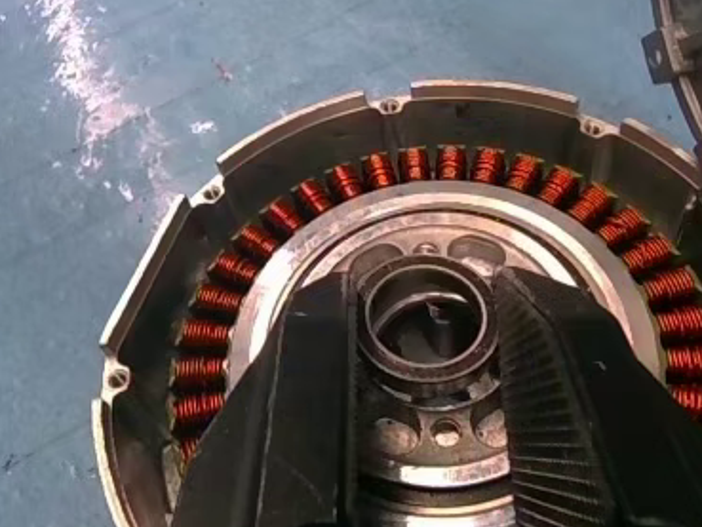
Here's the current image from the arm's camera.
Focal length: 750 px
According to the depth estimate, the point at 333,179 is 12 cm from the camera.
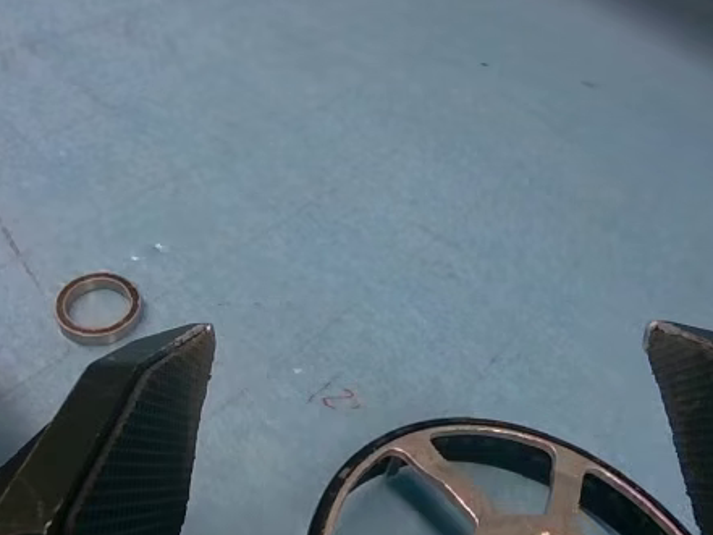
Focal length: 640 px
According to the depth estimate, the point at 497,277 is 21 cm from the camera.
